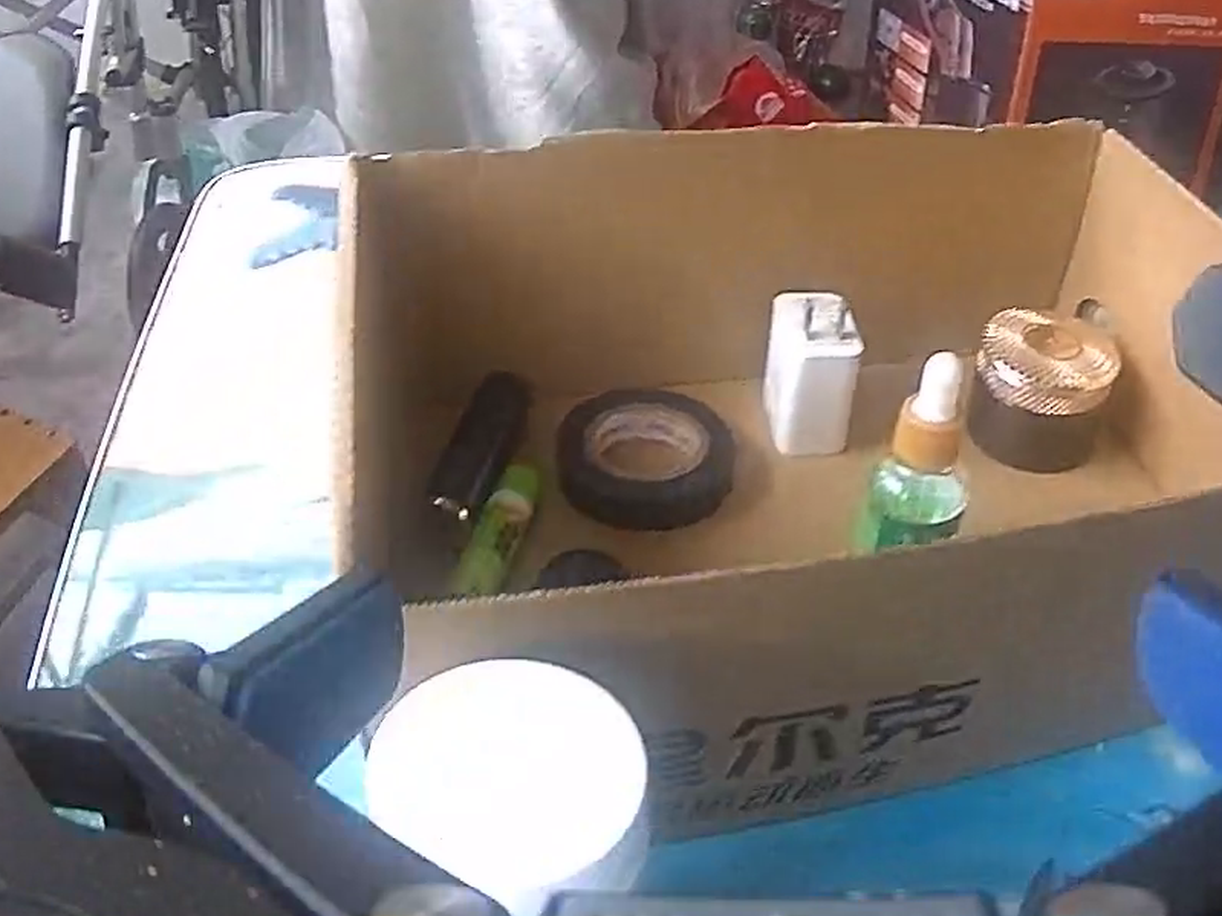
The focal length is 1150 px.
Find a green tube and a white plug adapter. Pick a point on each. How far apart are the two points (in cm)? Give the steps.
Green tube: pixel (502, 528), depth ≈ 38.6 cm
White plug adapter: pixel (811, 375), depth ≈ 43.7 cm
Gap across the image ≈ 12.0 cm
Depth gap = 43.7 - 38.6 = 5.1 cm
Distance = √(gap across the image² + depth gap²) = √(12.0² + 5.1²) = 13.0 cm
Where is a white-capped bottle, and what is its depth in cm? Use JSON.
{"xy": [510, 780], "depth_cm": 20.1}
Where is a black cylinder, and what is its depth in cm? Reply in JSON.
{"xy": [482, 444], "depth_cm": 41.6}
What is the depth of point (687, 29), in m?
1.667
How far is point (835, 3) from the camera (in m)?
2.199
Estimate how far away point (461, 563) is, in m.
0.369
